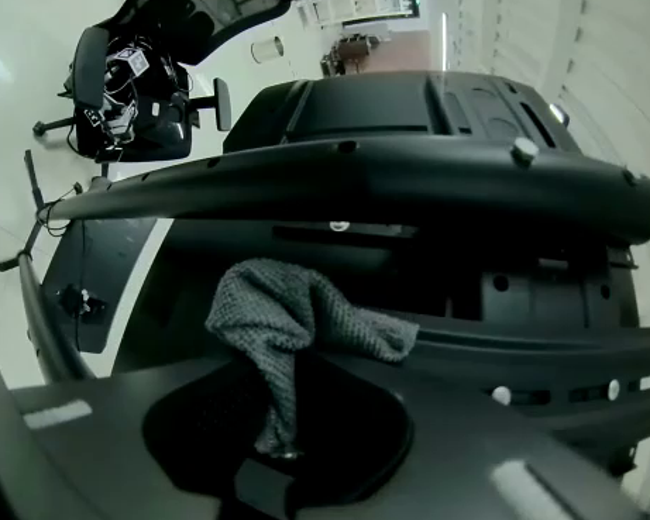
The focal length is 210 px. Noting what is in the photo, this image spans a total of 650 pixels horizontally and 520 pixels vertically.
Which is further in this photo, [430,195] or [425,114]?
[425,114]

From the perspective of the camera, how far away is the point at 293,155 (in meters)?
0.106

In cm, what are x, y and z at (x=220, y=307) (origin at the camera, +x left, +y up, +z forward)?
(4.4, -2.2, 8.4)

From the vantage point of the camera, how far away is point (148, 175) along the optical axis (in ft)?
0.472

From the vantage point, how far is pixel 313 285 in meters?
0.100

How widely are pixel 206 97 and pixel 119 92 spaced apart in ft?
1.299

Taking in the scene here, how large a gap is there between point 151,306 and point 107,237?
0.458m

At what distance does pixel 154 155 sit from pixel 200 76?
1.185 metres

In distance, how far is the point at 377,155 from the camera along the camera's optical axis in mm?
94

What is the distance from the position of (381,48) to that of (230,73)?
4454mm

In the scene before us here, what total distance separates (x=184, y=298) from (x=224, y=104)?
0.897 meters

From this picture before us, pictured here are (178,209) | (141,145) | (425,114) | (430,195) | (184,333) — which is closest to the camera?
(430,195)

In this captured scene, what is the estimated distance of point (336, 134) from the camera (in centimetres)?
32.6

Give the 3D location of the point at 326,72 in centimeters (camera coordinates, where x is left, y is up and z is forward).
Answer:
(-19.3, 404.2, 363.5)

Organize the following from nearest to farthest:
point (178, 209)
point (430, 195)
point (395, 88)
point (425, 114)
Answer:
point (430, 195), point (178, 209), point (425, 114), point (395, 88)

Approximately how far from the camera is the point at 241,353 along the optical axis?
83mm

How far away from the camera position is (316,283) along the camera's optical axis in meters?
0.101

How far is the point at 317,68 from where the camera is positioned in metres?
3.321

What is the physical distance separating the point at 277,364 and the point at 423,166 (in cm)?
11.1

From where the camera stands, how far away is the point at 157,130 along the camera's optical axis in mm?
518

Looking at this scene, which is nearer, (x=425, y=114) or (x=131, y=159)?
(x=425, y=114)

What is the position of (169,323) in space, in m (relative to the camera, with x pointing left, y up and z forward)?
(0.170, -0.076, 0.197)

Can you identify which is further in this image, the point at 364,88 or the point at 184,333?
the point at 364,88
